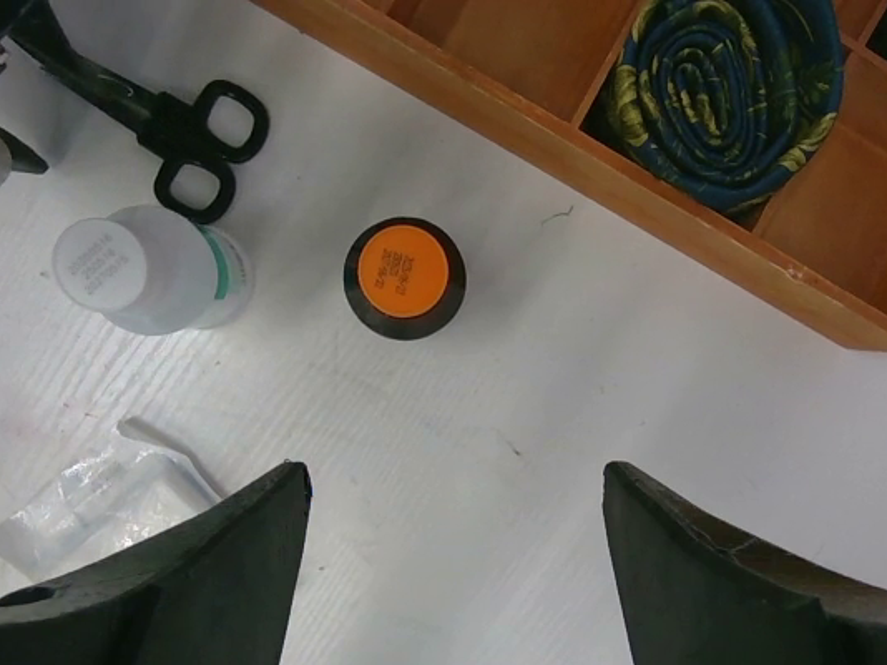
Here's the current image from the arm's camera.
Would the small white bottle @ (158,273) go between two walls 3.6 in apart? yes
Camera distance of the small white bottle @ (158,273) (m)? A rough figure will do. about 0.20 m
